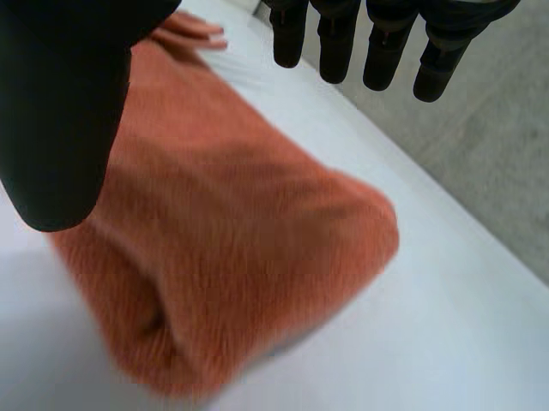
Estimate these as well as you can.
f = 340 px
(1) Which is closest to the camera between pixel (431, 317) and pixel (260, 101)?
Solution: pixel (431, 317)
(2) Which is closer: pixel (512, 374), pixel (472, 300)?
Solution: pixel (512, 374)
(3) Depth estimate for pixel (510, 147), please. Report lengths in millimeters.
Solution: 542
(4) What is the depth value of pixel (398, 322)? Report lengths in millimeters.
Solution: 221
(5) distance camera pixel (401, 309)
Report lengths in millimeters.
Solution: 233
